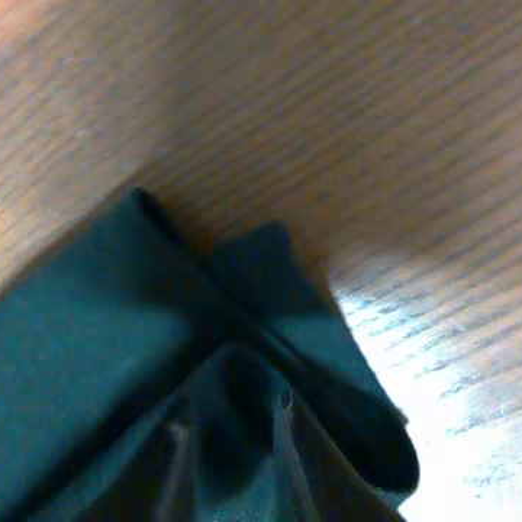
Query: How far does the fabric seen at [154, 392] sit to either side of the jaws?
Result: Just about 2.4 centimeters left.
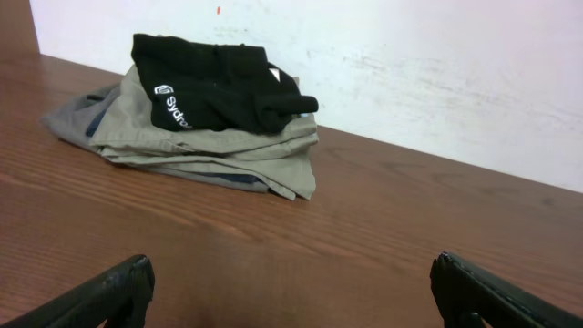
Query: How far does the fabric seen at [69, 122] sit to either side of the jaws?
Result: Just about 28.2 centimeters left.
